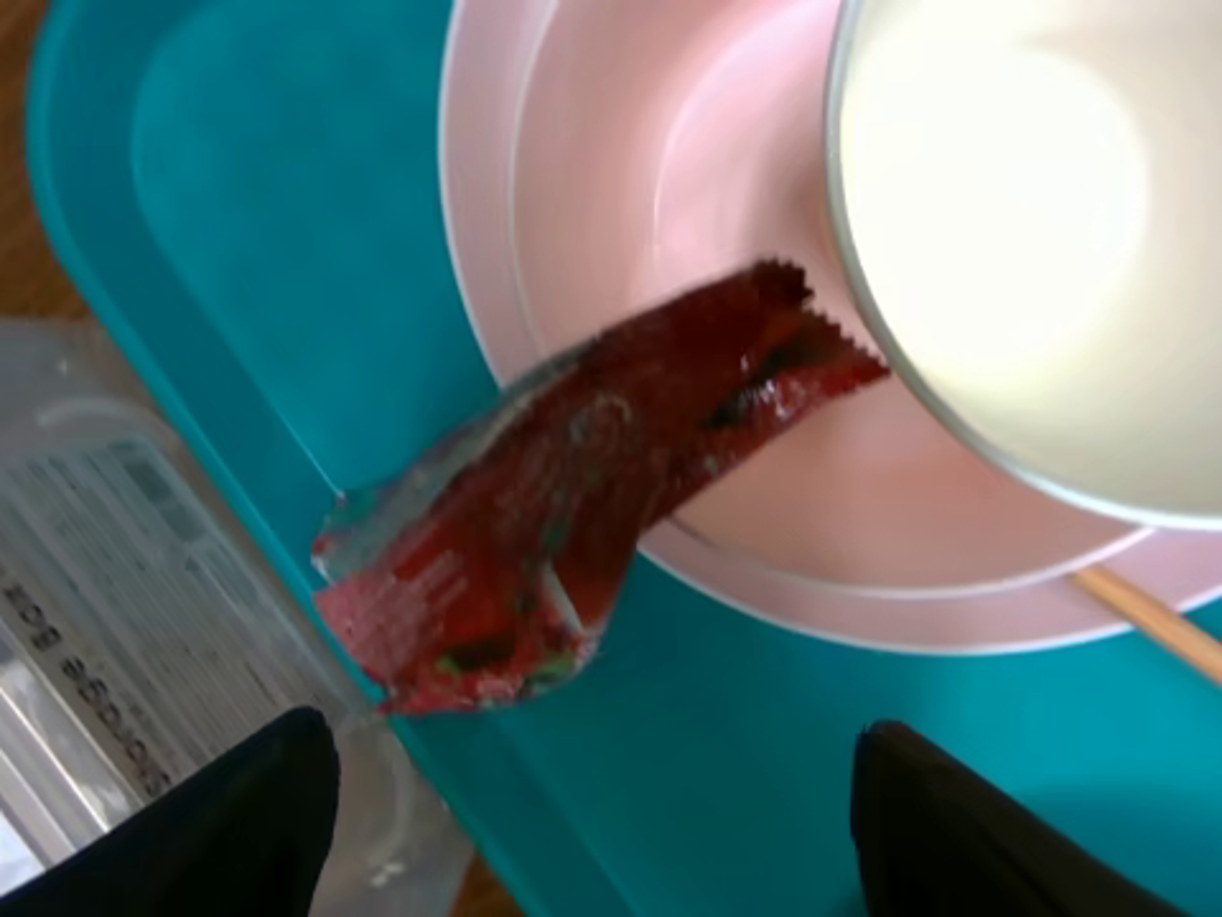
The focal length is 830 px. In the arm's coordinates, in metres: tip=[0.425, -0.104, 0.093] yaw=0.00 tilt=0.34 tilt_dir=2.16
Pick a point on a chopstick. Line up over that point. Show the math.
Chopstick: at (1220, 663)
Where the gripper would land: (661, 577)
Error right in the image ≈ 0.097 m
Error up in the image ≈ -0.007 m
Image right, in the arm's axes = (cos(yaw), sin(yaw)) = (cos(0.00), sin(0.00)) = (1.000, 0.000)
Image up, in the arm's axes = (-sin(yaw), cos(yaw)) = (0.000, 1.000)
Move = error right × image right + error up × image up = 0.097 × (1.000, 0.000) + (-0.007) × (0.000, 1.000) = (0.097, -0.007) m
Goal = tip + move = (0.425, -0.104) + (0.097, -0.007) = (0.522, -0.111) m
Length of the move = √(0.097² + (-0.007)²) = 0.097 m
Lined up before moving (within 0.02 m)? 0.097 ≥ 0.02, so no
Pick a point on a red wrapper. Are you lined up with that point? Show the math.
Red wrapper: at (474, 559)
Where the gripper would land: (661, 577)
Error right in the image ≈ -0.028 m
Error up in the image ≈ 0.009 m
Image right, in the arm's axes = (cos(yaw), sin(yaw)) = (cos(0.00), sin(0.00)) = (1.000, 0.000)
Image up, in the arm's axes = (-sin(yaw), cos(yaw)) = (0.000, 1.000)
Move = error right × image right + error up × image up = -0.028 × (1.000, 0.000) + 0.009 × (0.000, 1.000) = (-0.028, 0.009) m
Goal = tip + move = (0.425, -0.104) + (-0.028, 0.009) = (0.397, -0.095) m
Length of the move = √((-0.028)² + 0.009²) = 0.029 m
Lined up (within 0.02 m)? 0.029 ≥ 0.02, so no
